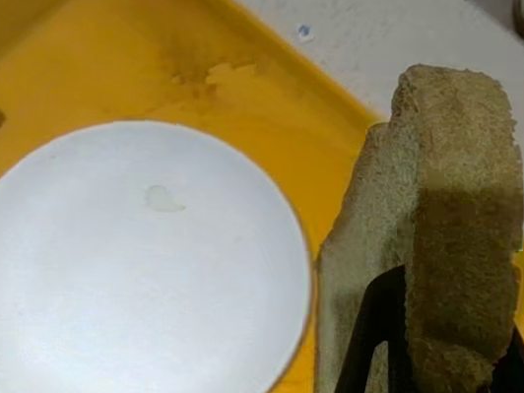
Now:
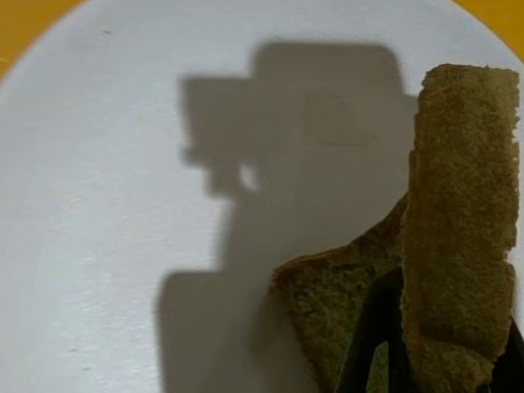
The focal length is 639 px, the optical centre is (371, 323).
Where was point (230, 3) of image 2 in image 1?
[111, 145]
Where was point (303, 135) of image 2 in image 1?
[145, 205]
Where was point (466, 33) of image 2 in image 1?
[233, 160]
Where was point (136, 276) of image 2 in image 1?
[53, 270]
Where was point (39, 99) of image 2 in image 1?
[16, 187]
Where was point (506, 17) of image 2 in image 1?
[270, 152]
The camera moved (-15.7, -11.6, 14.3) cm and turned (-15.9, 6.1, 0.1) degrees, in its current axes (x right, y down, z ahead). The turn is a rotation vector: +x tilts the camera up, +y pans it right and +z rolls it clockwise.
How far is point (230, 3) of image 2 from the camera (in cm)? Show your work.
Match in image 1: (111, 145)
Lens distortion: small
With the camera's turn undone = (111, 145) rotated by (15.9, -6.1, -0.1) degrees = (-15, -85)
Shift in x = -15 - 230 = -245 px
Pixels from centre = -15 - 371 = -386 px
Depth = (focal length * move right - pixels from centre * move ahead) / shift = (639 * (-15.7) - (-386) * 14.3) / (-245) = (-10032.3 - (-5519.8)) / (-245) = -4512.5 / (-245) = 18.4 cm
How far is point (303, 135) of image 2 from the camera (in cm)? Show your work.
Match in image 1: (145, 205)
Lens distortion: small
With the camera's turn undone = (145, 205) rotated by (15.9, -6.1, -0.1) degrees = (37, -4)
Shift in x = 37 - 303 = -266 px
Pixels from centre = 37 - 371 = -334 px
Depth = (focal length * move right - pixels from centre * move ahead) / shift = (639 * (-15.7) - (-334) * 14.3) / (-266) = (-10032.3 - (-4776.2)) / (-266) = -5256.1 / (-266) = 19.8 cm
